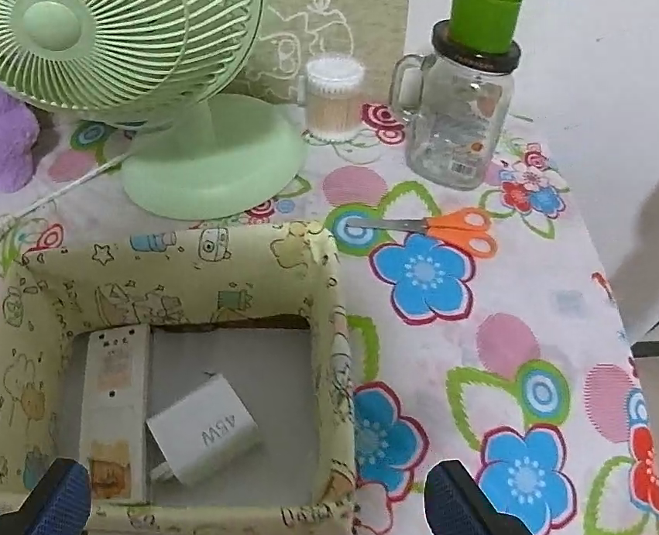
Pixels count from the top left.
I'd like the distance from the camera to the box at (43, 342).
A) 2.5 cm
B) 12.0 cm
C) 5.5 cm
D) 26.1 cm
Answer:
D)
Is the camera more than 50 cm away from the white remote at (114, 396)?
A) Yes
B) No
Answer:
B)
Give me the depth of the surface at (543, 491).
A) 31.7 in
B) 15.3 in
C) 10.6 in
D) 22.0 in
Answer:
C)
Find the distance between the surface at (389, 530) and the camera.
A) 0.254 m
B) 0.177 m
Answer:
A)
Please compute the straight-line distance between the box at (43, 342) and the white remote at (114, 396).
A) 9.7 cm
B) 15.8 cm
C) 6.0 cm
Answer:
C)
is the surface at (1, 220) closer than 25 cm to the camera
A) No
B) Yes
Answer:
A)
